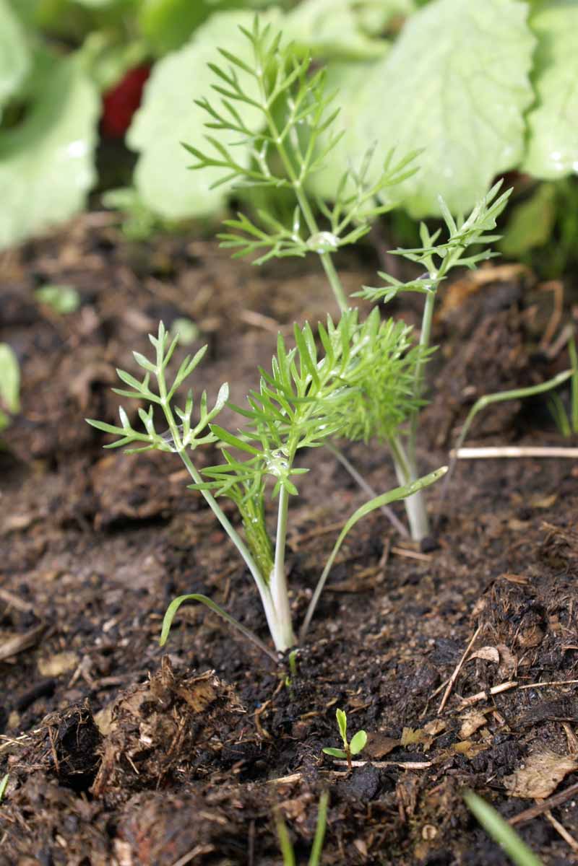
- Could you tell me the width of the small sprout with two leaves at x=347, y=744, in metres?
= 0.009
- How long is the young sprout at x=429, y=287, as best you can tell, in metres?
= 0.073
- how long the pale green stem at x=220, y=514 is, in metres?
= 0.060
